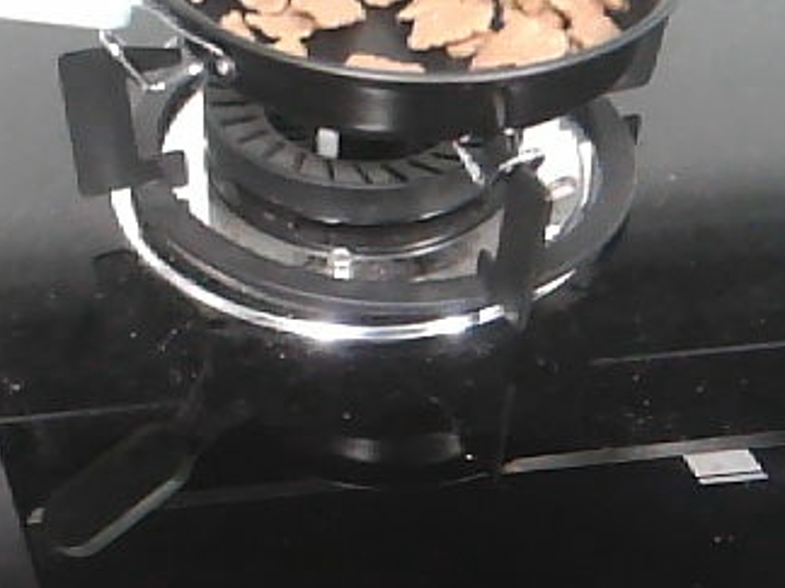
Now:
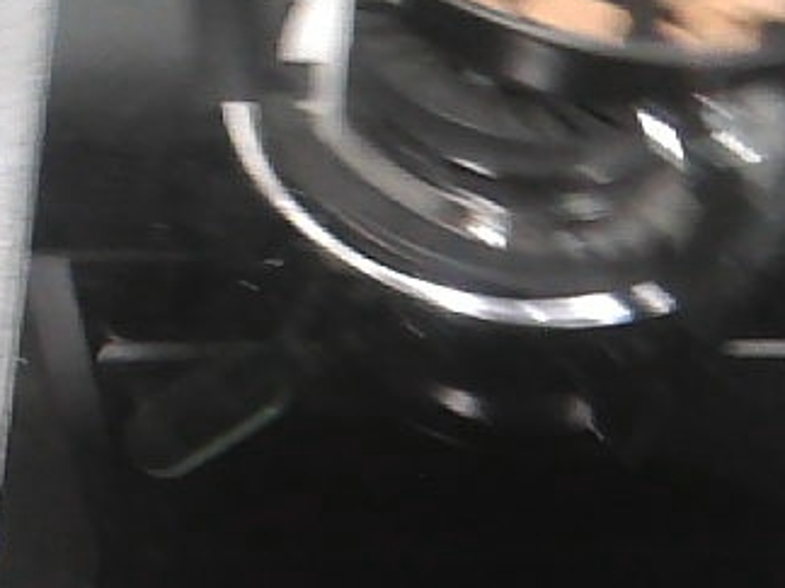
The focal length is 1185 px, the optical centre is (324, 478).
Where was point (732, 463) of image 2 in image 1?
[574, 437]
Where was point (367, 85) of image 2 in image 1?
[224, 162]
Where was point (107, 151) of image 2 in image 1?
[3, 247]
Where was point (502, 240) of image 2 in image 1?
[355, 276]
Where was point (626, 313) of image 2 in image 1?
[468, 327]
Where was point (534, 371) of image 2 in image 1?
[393, 382]
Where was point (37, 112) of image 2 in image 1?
out of view
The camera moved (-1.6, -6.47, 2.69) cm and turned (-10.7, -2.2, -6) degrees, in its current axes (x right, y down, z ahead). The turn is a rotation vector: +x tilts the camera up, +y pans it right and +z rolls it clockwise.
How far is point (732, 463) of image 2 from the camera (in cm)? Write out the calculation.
In image 1: (574, 437)
Lens distortion: small
Without the rotation = (574, 437) rotated by (10.7, 2.2, 6) degrees = (643, 240)
Disparity in y = 240 - 463 = -223 px
Pixels from centre = 240 - 478 = -238 px
Depth = (focal length · move down - pixels from centre · move ahead) / disparity = (1185 · (-6.47) - (-238) · 2.69) / (-223) = (-7666.95 - (-640.22)) / (-223) = -7026.73 / (-223) = 31.5 cm
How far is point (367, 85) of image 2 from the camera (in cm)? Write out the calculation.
In image 1: (224, 162)
Lens distortion: small
Without the rotation = (224, 162) rotated by (10.7, 2.2, 6) degrees = (312, -96)
Disparity in y = -96 - 85 = -181 px
Pixels from centre = -96 - 478 = -574 px
Depth = (focal length · move down - pixels from centre · move ahead) / disparity = (1185 · (-6.47) - (-574) · 2.69) / (-181) = (-7666.95 - (-1544.06)) / (-181) = -6122.89 / (-181) = 33.8 cm
